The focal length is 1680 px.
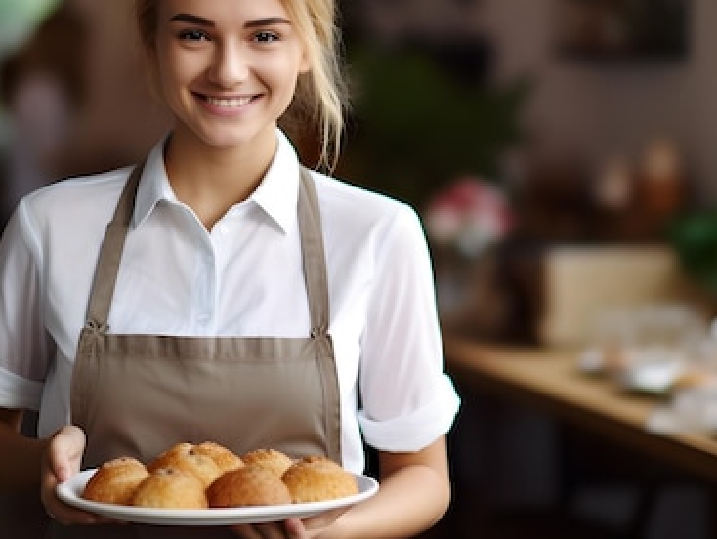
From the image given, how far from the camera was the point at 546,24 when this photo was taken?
563cm

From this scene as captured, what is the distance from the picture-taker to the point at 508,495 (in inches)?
175

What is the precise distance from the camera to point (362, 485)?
1.79m

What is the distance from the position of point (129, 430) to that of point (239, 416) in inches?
4.8

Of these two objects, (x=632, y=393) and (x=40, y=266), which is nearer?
(x=40, y=266)

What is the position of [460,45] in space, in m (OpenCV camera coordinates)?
(0.38, -0.83, 6.21)

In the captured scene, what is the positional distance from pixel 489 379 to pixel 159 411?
202 centimetres

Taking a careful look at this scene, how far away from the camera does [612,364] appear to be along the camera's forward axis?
11.9 ft

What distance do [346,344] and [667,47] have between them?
116 inches

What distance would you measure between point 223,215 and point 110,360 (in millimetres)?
208

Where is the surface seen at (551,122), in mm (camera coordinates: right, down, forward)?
(635, -484, 5508)

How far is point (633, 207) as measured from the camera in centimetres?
462

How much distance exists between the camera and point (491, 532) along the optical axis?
3.67 m

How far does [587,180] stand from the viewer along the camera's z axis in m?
5.26

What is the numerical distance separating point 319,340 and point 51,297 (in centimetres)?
29

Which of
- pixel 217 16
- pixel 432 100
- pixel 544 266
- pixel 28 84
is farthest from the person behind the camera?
pixel 28 84

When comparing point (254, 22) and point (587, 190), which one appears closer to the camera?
point (254, 22)

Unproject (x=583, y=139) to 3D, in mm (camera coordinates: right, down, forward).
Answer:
(711, -411, 5311)

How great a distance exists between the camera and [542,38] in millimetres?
5664

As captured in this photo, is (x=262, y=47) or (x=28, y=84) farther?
(x=28, y=84)

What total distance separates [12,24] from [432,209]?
5.41 meters

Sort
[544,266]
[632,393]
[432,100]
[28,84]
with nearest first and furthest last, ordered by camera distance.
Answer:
[632,393] < [544,266] < [432,100] < [28,84]

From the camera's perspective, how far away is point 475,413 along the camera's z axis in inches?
173
